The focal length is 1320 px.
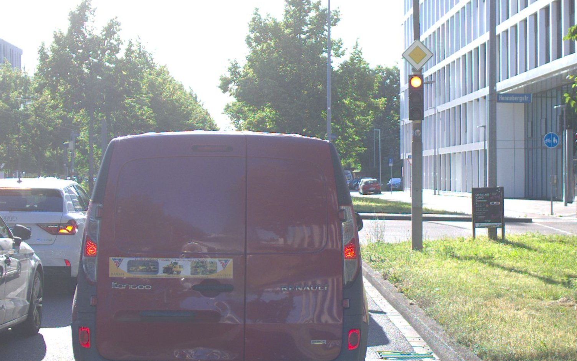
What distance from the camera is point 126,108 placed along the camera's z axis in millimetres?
71085

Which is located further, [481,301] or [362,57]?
[362,57]

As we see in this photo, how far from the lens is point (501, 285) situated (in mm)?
16464

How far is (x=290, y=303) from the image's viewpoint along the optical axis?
7484 millimetres

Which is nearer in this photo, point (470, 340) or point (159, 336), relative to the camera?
point (159, 336)

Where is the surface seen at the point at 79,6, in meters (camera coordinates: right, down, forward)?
(-10.94, -9.07, 69.20)

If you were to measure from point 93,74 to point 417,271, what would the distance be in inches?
2020

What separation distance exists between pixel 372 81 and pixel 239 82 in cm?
749

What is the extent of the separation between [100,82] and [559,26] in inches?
931

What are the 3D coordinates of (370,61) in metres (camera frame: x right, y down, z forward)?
(4.32, -6.21, 69.48)

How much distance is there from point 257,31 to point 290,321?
6308cm

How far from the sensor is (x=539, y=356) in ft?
33.2

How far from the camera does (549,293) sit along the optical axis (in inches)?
611

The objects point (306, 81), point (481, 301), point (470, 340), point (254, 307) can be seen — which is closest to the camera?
point (254, 307)

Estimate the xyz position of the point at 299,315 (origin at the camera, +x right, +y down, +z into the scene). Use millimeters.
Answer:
(60, 762, 7494)

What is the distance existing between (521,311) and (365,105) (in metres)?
55.7

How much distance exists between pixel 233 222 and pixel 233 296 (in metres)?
0.41

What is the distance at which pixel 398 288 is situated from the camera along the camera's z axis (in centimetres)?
1680

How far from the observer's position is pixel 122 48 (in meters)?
67.8

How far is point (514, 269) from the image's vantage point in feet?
63.7

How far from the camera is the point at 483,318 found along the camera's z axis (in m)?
12.6

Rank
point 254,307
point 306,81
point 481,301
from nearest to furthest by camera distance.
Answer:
point 254,307, point 481,301, point 306,81

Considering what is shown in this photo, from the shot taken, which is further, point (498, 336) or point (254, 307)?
point (498, 336)
